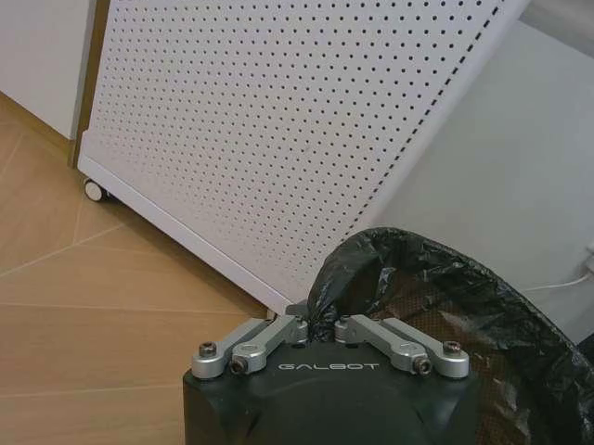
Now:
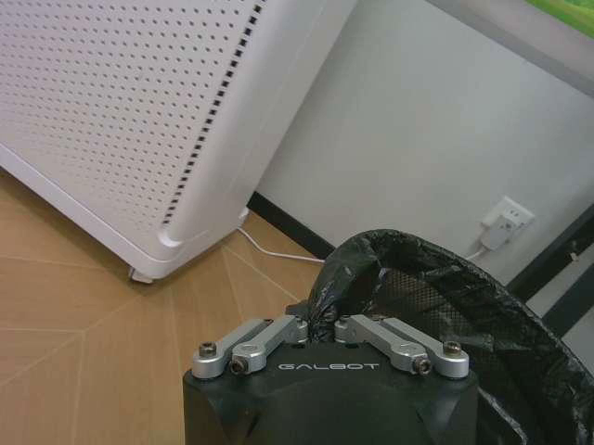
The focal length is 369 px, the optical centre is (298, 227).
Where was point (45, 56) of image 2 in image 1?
[205, 127]
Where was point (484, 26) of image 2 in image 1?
out of view
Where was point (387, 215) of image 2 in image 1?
[484, 239]
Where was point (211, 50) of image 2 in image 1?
[387, 128]
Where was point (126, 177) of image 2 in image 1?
[281, 237]
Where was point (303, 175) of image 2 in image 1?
[397, 201]
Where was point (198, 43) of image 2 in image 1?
[373, 121]
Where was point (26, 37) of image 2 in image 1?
[188, 111]
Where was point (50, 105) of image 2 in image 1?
[206, 170]
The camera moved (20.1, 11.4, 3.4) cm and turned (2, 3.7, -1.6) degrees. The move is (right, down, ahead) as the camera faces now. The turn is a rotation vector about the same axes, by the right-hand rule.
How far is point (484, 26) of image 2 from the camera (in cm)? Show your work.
Match in image 1: out of view, so can't triangulate
Estimated depth ~ 79.5 cm
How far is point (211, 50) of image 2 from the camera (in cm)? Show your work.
Match in image 1: (387, 128)
Lens distortion: small
Without the rotation = (387, 128) rotated by (-2, -3.7, 1.6) degrees = (364, 145)
Parallax in x = 364 - 211 = 153 px
Pixels from centre = 364 - 298 = 66 px
Depth = (focal length * move right - pixels from centre * move ahead) / parallax = (369 * 20.1 - 66 * 3.4) / 153 = (7416.9 - 224.4) / 153 = 7192.5 / 153 = 47.0 cm
